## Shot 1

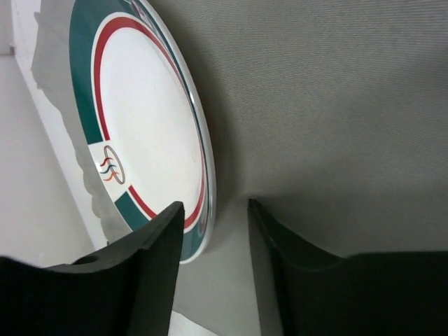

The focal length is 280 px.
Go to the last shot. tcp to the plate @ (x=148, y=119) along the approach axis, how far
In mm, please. ~77 mm
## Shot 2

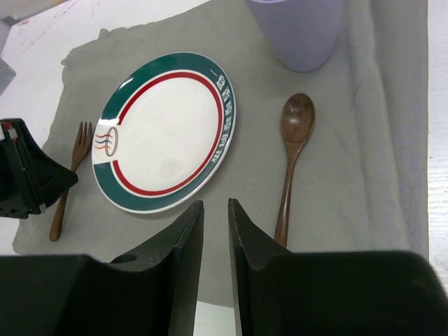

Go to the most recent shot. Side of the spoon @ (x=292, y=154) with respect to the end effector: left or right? Right
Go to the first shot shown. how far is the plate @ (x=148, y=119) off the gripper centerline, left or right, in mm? Left: 51 mm
